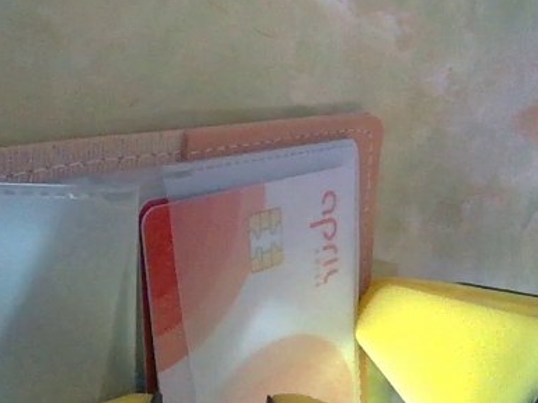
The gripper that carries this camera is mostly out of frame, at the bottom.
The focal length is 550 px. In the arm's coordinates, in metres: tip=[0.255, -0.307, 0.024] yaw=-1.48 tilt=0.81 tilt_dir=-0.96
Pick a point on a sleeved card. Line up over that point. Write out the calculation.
Sleeved card: at (248, 285)
Going straight down, the gripper lands at: (188, 374)
Error right in the image: about 0.015 m
Error up in the image: about 0.015 m
Image right, in the arm's axes = (cos(yaw), sin(yaw)) = (cos(-1.48), sin(-1.48)) = (0.091, -0.996)
Image up, in the arm's axes = (-sin(yaw), cos(yaw)) = (0.996, 0.091)
Move = error right * image right + error up * image up = 0.015 * (0.091, -0.996) + 0.015 * (0.996, 0.091) = (0.016, -0.014) m
Goal = tip + move = (0.255, -0.307) + (0.016, -0.014) = (0.271, -0.321) m
Distance to move = sqrt(0.016^2 + (-0.014)^2) = 0.021 m
Lined up already (within 0.02 m)? 0.021 >= 0.02, so no
